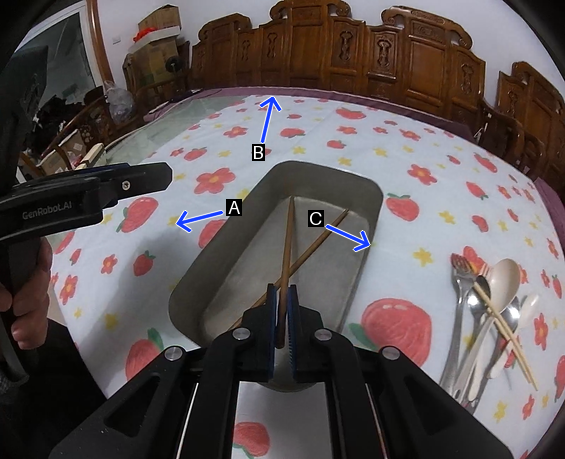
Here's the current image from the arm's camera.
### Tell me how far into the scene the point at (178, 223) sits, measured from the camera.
27.0 cm

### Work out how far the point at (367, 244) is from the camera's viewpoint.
21.9 cm

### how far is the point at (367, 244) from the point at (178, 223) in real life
23.7 cm

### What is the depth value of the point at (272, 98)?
60.1 cm

